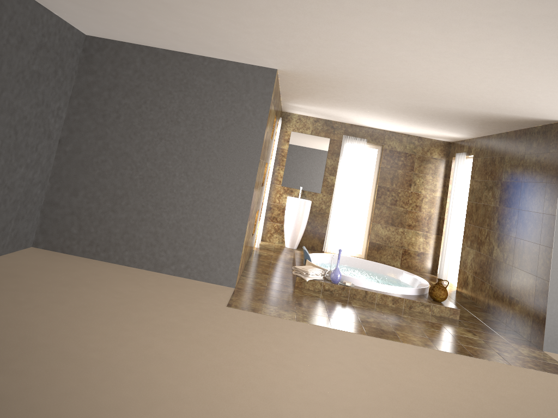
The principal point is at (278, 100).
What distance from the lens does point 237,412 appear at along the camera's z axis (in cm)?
260

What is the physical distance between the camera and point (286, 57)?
16.1 ft

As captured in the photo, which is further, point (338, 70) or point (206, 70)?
point (206, 70)

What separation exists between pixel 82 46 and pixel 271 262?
402cm

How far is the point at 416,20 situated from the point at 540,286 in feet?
12.8

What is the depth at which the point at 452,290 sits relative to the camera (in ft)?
24.4

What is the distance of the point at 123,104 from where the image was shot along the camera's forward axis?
18.0 feet

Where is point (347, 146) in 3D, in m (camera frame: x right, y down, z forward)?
(1.34, 0.89, 9.16)

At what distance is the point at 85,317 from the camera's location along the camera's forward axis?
3551 millimetres

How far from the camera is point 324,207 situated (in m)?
9.00

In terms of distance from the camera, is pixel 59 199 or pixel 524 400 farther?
pixel 59 199

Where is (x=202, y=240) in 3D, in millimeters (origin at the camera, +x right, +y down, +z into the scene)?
(-847, 1562, 5246)

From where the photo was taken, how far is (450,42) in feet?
11.4

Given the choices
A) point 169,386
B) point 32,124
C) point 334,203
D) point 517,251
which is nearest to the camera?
point 169,386

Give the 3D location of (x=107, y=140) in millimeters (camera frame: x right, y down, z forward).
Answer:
(-1980, 461, 5442)

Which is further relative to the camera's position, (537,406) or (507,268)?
(507,268)

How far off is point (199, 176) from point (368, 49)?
249 cm

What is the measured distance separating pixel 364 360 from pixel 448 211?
17.3 ft

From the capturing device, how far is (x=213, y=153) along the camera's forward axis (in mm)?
5391

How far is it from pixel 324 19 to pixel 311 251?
6194 mm

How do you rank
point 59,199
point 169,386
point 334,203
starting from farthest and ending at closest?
point 334,203
point 59,199
point 169,386

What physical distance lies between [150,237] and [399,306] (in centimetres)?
307

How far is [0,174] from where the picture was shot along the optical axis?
4.47 metres
